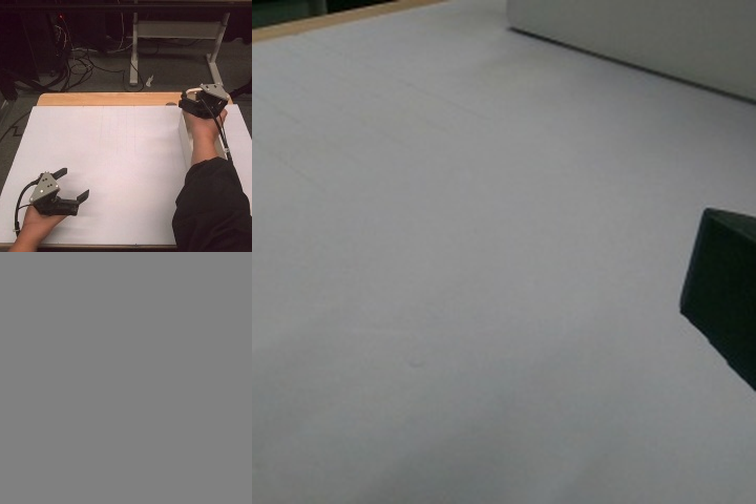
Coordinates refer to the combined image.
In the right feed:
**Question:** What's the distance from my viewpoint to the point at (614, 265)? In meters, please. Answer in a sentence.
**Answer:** The camera sees the point at (614, 265) at a depth of 0.203 meters.

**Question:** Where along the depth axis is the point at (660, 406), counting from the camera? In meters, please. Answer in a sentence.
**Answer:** The point at (660, 406) lies at roughly 0.154 meters from the camera.

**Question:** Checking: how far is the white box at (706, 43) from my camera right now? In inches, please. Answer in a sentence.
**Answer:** In this image, the depth of the white box at (706, 43) is roughly 13.4 inches.

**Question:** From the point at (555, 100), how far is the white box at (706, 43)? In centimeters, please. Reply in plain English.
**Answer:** Straight-line distance, the point at (555, 100) to the white box at (706, 43): 11.2 centimeters.

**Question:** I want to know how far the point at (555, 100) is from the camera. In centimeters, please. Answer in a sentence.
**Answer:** The camera is separated from the point at (555, 100) by 32.6 centimeters.

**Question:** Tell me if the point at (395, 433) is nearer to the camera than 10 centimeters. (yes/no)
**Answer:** no

